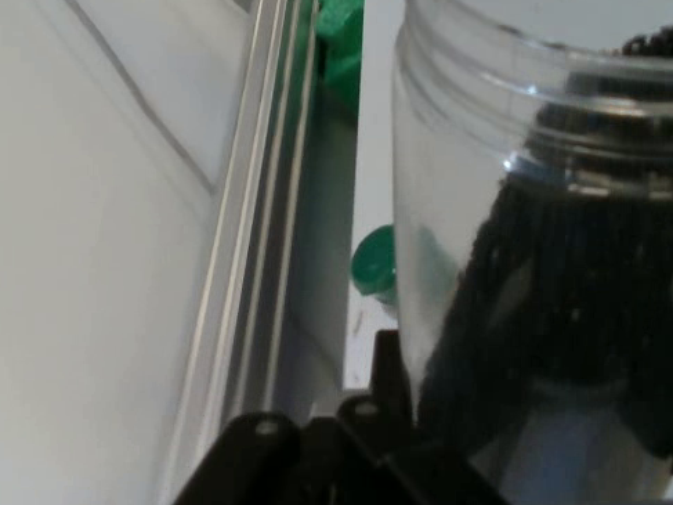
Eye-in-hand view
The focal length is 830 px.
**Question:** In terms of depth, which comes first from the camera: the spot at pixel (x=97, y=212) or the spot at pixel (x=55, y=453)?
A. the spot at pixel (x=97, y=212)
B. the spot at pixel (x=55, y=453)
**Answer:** B

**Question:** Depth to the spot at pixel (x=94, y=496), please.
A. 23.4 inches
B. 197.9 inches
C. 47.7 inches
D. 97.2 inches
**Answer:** A

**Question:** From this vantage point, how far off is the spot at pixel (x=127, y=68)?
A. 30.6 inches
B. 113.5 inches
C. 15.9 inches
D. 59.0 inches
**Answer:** A

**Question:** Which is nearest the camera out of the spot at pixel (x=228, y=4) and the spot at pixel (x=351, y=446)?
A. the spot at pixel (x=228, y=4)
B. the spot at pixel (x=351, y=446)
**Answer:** B

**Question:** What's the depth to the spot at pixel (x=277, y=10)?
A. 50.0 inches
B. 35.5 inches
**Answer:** B

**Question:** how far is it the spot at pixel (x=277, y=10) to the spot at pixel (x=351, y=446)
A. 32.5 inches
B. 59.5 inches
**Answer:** A

